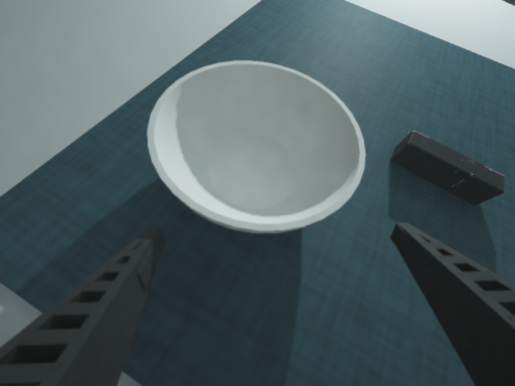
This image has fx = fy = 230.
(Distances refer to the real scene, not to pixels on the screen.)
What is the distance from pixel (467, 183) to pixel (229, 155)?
16.1 centimeters
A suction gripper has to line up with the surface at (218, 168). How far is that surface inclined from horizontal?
3°
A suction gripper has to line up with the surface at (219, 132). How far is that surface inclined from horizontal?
39°
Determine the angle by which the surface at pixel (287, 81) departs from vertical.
12°
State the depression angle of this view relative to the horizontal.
61°
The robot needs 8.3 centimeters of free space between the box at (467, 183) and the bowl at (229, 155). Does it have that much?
No
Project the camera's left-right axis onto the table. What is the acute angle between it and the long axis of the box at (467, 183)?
32°
